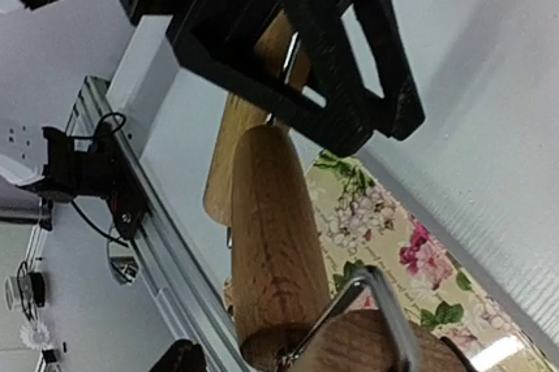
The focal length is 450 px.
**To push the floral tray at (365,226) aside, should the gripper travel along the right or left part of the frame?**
Right

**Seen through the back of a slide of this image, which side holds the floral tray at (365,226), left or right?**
Left

